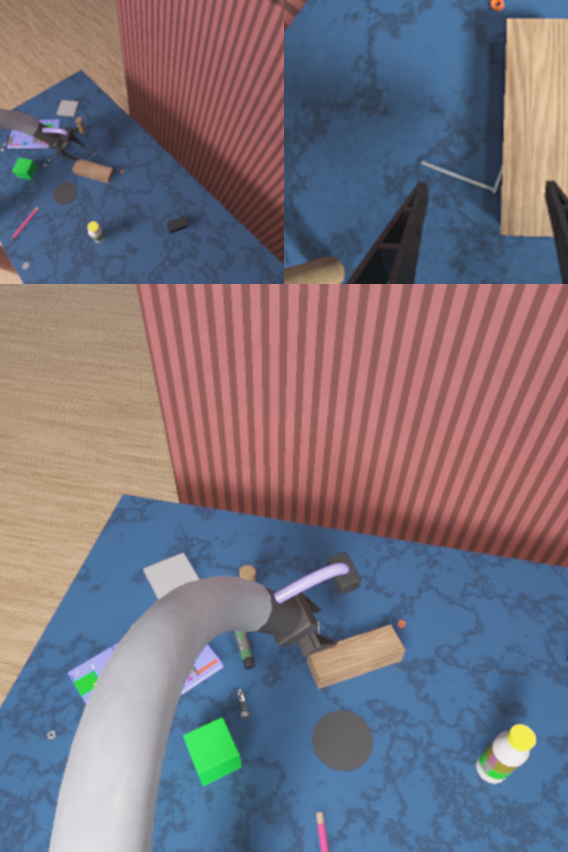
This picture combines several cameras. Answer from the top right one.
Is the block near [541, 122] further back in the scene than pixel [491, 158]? No.
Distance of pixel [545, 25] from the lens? It's about 20.1 cm away.
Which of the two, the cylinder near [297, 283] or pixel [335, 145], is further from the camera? Pixel [335, 145] lies farther out.
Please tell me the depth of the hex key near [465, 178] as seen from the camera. Roughly 23.6 cm.
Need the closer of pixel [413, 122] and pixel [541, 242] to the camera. Pretty sure it's pixel [541, 242].
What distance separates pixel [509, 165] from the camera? 19.6 cm.
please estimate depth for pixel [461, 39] It's roughly 25.7 cm from the lens.
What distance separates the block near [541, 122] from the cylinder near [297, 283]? Roughly 19.8 cm.
